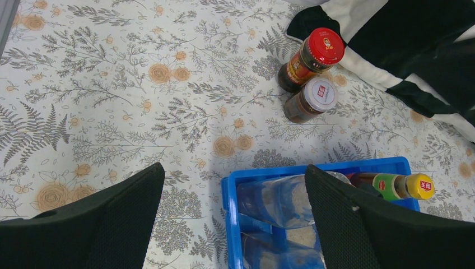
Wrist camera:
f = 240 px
What does the red lid measure across, in cm? Answer in a sentence.
Answer: For the red lid, the width is 6.4 centimeters.
What does the cap at [421, 189] measure across, in cm? Answer in a sentence.
Answer: For the cap at [421, 189], the width is 3.3 centimeters.
Distance between the cap at [421, 189] and the red lid at [325, 43] please
(in cm) Answer in a sentence.
Answer: The cap at [421, 189] and the red lid at [325, 43] are 25.2 centimeters apart.
If I'm looking through this camera, how far away is the red lid, in cm? Answer in a sentence.
Answer: The scene depth at the red lid is 39.0 centimeters.
